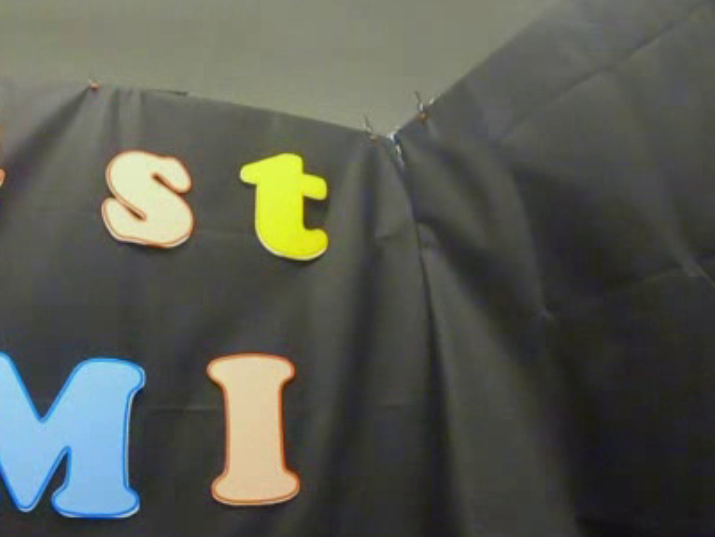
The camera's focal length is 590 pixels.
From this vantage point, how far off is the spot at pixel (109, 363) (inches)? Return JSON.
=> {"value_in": 34.9}
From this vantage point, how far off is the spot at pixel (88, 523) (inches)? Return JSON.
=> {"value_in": 29.2}
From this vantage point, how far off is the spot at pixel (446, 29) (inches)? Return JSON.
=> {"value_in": 105.5}
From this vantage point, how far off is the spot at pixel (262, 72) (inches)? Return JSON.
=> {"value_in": 112.1}
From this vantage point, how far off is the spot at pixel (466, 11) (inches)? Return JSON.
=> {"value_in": 101.2}
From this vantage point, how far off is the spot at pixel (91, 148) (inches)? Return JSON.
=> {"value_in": 43.6}
